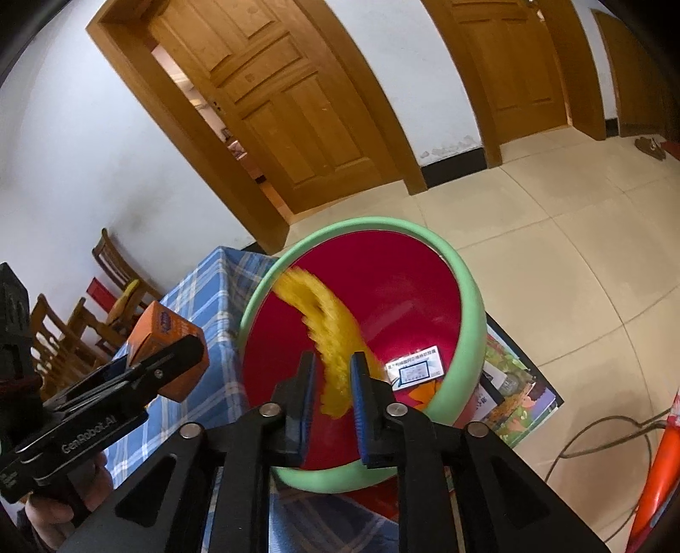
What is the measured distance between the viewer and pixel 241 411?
0.558ft

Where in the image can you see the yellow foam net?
(327, 332)

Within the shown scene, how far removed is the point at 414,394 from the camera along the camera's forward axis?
357 millimetres

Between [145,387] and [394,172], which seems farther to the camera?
[394,172]

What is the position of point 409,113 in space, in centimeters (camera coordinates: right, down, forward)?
(32.8, -77.2, 92.1)

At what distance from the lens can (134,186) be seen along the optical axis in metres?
1.163

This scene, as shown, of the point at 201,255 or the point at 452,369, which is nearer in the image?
the point at 452,369

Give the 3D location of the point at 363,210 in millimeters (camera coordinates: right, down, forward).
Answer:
(157, -429, 1352)

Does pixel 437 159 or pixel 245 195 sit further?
pixel 245 195

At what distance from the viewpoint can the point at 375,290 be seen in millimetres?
329

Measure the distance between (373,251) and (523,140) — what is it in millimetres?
1562

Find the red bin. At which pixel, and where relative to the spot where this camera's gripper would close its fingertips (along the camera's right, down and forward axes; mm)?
(472, 306), offset (82, -27, 13)

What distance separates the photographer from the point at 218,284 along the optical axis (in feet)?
1.068

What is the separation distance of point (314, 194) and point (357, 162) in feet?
1.188

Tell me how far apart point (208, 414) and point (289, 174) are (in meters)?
1.582

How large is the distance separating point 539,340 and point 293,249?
2.164 feet

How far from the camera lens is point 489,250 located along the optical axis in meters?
0.794

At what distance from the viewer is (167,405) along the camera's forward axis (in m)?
0.216

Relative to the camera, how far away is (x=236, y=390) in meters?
0.187
